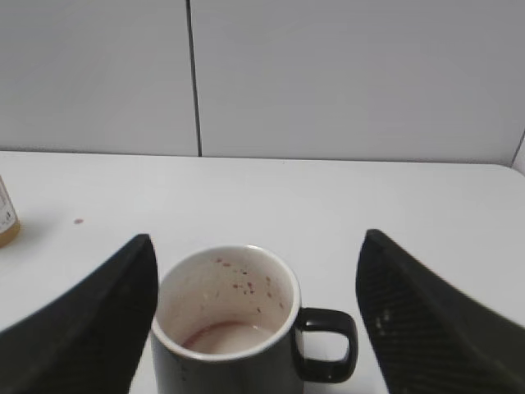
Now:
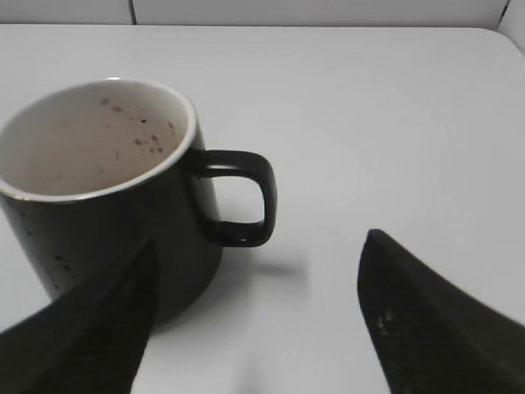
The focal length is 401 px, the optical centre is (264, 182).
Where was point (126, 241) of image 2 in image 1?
[253, 388]
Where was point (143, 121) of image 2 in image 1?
[244, 273]
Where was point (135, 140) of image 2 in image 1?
[233, 285]
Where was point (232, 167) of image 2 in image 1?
[324, 323]
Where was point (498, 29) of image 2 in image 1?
[512, 166]
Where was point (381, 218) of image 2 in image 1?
hidden
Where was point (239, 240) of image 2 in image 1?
[326, 377]
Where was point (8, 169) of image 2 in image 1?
[162, 324]
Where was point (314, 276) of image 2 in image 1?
out of view
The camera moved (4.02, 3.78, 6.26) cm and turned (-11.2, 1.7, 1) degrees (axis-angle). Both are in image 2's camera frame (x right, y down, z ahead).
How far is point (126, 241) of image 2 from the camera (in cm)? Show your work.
In image 1: (253, 388)
Lens distortion: small
Without the rotation = (253, 388) rotated by (11.2, -1.7, -1) degrees = (245, 297)
Shift in x = 245 - 126 = 119 px
Pixels from centre = 245 - 264 = -19 px
Depth = (focal length · move right - pixels from centre · move ahead) / shift = (401 · 4.02 - (-19) · 6.26) / 119 = (1612.02 - (-118.94)) / 119 = 1730.96 / 119 = 14.5 cm
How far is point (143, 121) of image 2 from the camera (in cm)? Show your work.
In image 1: (244, 273)
Lens distortion: small
Without the rotation = (244, 273) rotated by (11.2, -1.7, -1) degrees = (234, 194)
Shift in x = 234 - 143 = 91 px
Pixels from centre = 234 - 264 = -30 px
Depth = (focal length · move right - pixels from centre · move ahead) / shift = (401 · 4.02 - (-30) · 6.26) / 91 = (1612.02 - (-187.8)) / 91 = 1799.82 / 91 = 19.8 cm
